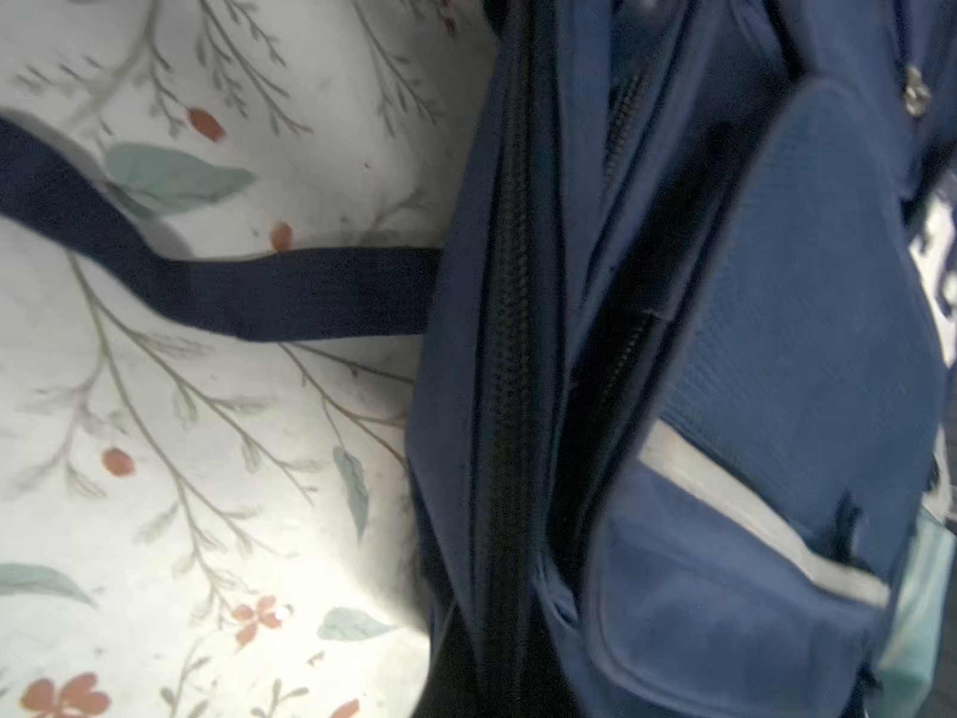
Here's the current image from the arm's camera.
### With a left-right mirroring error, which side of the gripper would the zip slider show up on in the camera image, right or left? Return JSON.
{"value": "left"}

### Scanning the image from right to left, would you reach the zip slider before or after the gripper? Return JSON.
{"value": "before"}

